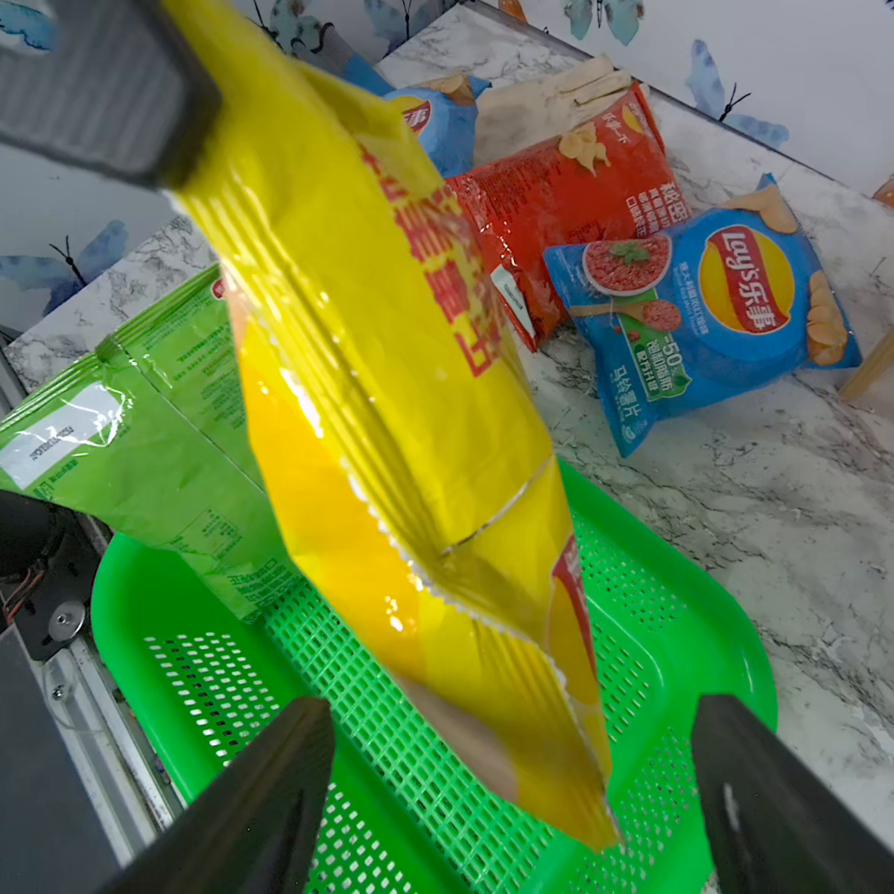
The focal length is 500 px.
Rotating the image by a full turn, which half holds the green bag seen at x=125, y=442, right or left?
left
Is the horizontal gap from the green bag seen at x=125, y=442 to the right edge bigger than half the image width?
yes
